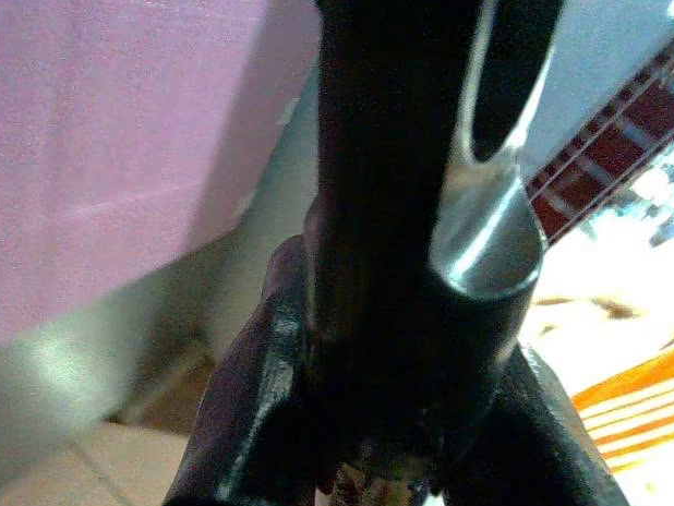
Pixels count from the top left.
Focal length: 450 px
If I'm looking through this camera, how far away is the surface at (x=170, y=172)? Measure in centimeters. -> 42.5
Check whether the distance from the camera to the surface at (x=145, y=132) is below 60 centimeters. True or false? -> True.
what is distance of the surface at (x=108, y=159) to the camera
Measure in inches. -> 13.5
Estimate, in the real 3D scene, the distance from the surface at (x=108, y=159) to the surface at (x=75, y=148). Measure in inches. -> 1.4
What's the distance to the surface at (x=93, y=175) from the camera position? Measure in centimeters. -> 33.9
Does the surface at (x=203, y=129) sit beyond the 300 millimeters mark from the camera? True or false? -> True.
